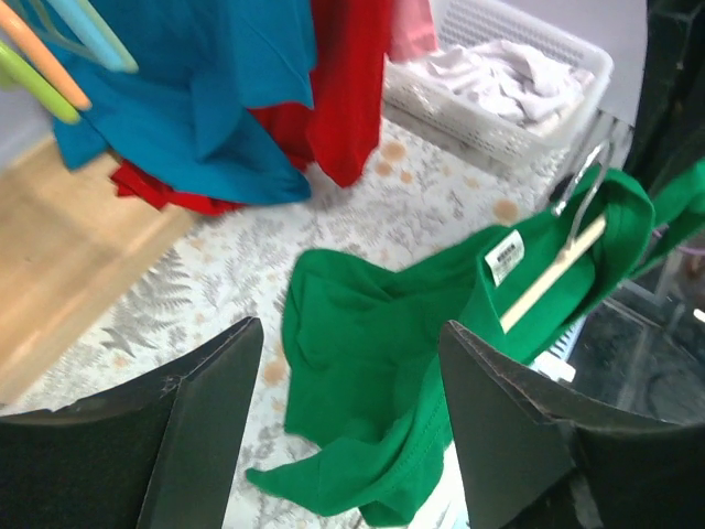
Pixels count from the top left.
Is the tag @ (502, 259) left or right of the gripper, and by how much in inches?

right: 4.0

Do I correct left or right to get aligned with the green fabric @ (364, 322)?

right

